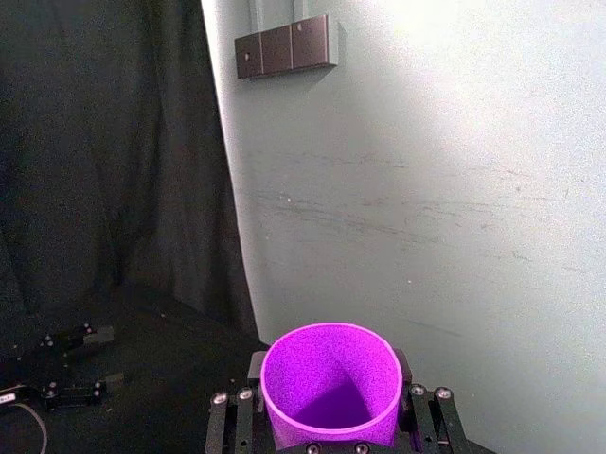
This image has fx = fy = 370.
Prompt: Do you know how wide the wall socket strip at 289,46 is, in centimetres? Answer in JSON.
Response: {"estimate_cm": 9.2}

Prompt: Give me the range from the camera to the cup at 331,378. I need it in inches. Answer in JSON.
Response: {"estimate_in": 6.2}

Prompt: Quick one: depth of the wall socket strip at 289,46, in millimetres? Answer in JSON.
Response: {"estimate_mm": 774}

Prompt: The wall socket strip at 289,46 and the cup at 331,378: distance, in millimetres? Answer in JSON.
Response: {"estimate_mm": 760}

